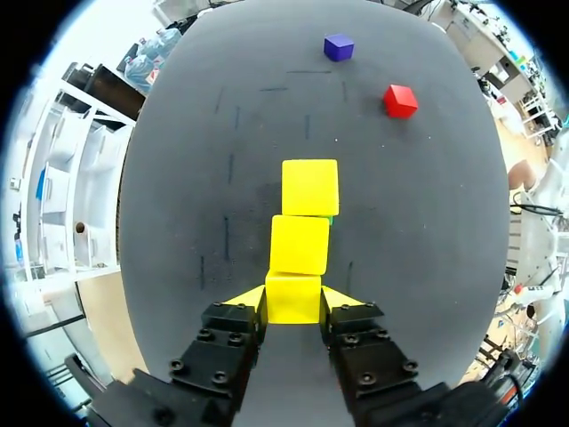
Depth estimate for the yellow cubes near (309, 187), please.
9.8 centimeters
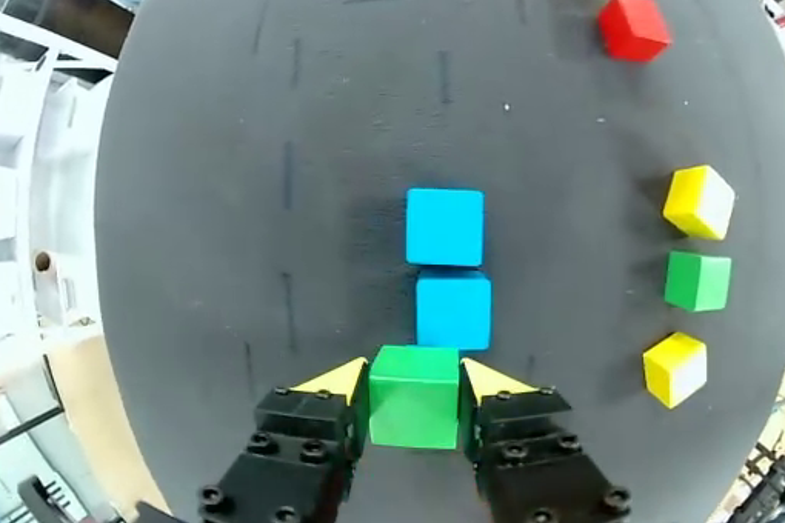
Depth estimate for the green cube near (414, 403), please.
9.9 centimeters
